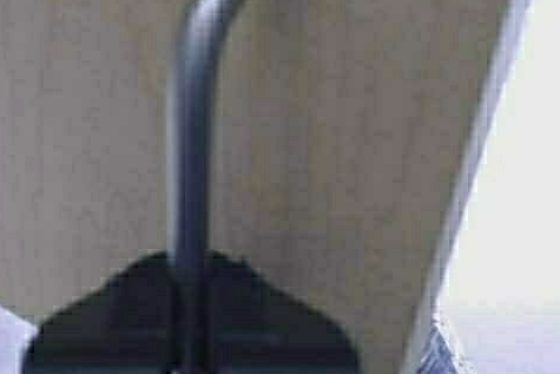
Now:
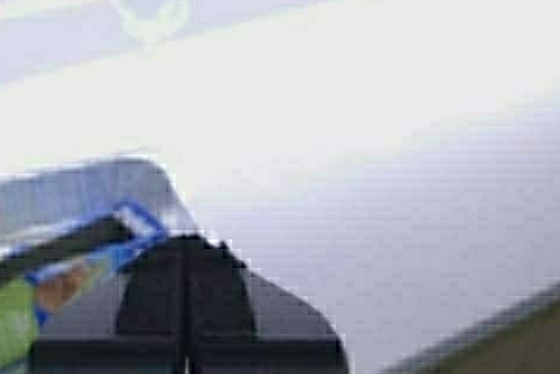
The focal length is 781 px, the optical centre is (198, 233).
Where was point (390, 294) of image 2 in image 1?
out of view
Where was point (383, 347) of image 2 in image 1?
out of view
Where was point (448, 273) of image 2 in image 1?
out of view
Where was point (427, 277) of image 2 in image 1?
out of view
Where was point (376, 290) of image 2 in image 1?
out of view
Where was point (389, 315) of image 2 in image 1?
out of view
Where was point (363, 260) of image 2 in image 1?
out of view
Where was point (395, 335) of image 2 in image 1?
out of view
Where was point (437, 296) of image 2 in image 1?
out of view
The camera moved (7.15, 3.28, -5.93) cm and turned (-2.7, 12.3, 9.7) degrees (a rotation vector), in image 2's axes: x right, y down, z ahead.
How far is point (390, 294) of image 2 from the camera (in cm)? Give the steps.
In image 1: out of view, so can't triangulate
Depth by eye ≈ 70.3 cm
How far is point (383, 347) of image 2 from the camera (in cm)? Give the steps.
In image 1: out of view, so can't triangulate
Depth by eye ≈ 65.8 cm
